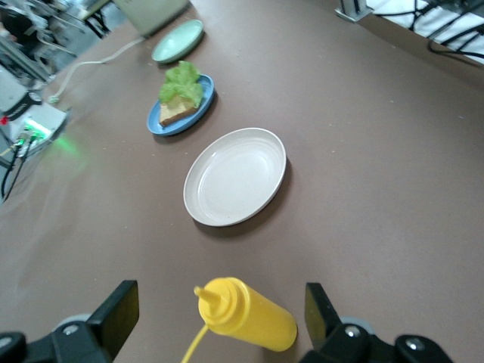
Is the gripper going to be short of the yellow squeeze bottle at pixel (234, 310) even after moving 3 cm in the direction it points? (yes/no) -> yes
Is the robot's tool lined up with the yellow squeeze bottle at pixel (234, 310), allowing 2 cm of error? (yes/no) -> no
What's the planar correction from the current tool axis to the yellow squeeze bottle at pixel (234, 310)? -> right 0.4 cm and down 5.1 cm
